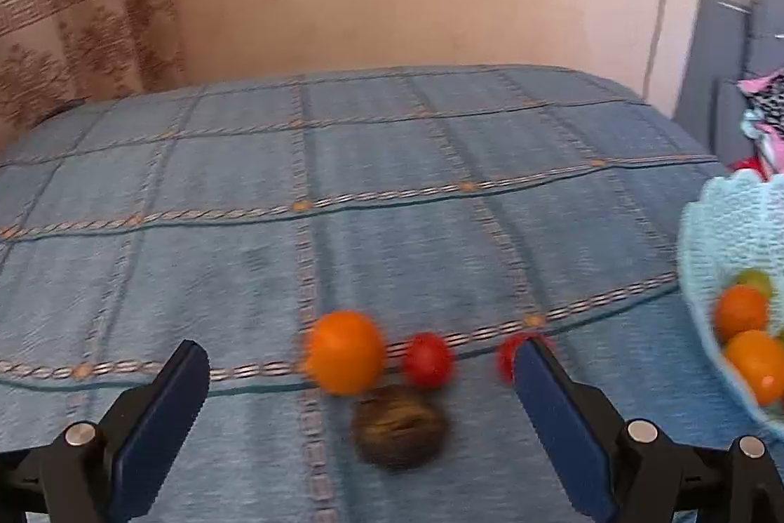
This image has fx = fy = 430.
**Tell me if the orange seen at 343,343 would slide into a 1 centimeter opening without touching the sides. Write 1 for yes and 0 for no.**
0

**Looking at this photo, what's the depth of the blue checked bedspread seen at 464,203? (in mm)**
292 millimeters

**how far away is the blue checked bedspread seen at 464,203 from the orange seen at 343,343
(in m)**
0.16 meters

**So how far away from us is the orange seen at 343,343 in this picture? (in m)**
0.17 meters

